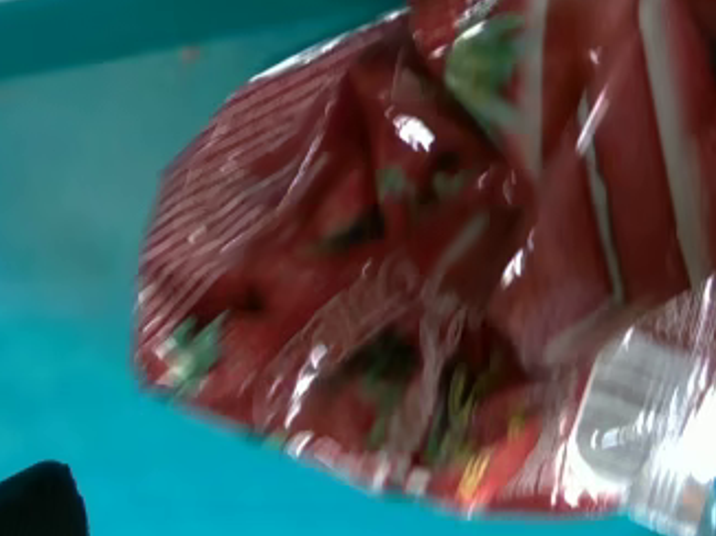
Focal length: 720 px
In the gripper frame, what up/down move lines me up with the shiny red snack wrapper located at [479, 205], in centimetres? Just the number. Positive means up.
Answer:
3.9
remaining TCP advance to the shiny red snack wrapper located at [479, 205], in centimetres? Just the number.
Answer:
1.0
